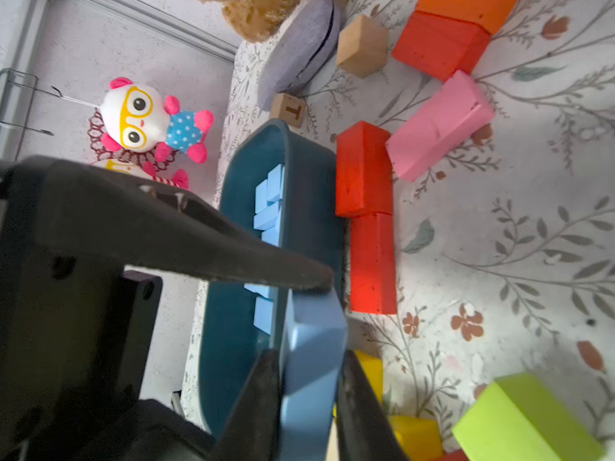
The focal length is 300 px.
[request] After a horizontal mirror of the image, is the pink bar found to the right or left of the blue block at pixel (261, 308)?
[reply] left
[request] Dragging both straight at the camera, does the blue block at pixel (261, 308) reach it before the pink bar?
[reply] no
[request] With x growing to the right, is centre_x minus the pink bar's x greater than zero?
[reply] no
[request] When painting this scene from back to front, would the pink bar be painted after the blue block at pixel (261, 308)?
[reply] yes
